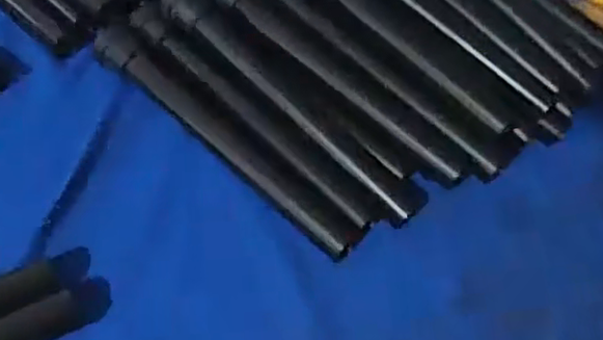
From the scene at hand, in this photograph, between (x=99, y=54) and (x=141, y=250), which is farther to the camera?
(x=99, y=54)

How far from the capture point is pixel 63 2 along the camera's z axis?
1.778 ft

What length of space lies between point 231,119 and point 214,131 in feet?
0.056

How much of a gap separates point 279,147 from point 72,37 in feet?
0.643

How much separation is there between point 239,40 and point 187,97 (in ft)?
0.195

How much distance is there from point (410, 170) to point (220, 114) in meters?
0.143

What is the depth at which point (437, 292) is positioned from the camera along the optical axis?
1.458 ft

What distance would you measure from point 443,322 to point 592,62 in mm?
263

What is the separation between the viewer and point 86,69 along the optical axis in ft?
1.680

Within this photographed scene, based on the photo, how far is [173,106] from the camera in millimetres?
499

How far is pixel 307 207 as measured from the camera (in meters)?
0.460

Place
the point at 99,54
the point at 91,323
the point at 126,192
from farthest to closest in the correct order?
the point at 99,54 > the point at 126,192 > the point at 91,323

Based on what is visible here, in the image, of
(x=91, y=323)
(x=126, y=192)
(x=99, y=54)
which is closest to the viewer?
(x=91, y=323)

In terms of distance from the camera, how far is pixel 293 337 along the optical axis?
1.350 ft

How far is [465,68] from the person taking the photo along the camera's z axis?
530 mm

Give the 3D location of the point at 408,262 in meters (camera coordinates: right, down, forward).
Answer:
(0.068, 0.060, 0.453)

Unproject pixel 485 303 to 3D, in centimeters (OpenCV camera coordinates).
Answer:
(11.6, 8.4, 44.8)

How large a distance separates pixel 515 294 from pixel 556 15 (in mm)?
264

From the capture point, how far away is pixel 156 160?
1.543 feet

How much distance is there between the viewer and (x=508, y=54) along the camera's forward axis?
1.774 feet

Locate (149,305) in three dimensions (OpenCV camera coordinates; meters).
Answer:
(-0.094, 0.082, 0.413)

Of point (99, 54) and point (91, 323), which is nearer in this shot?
point (91, 323)
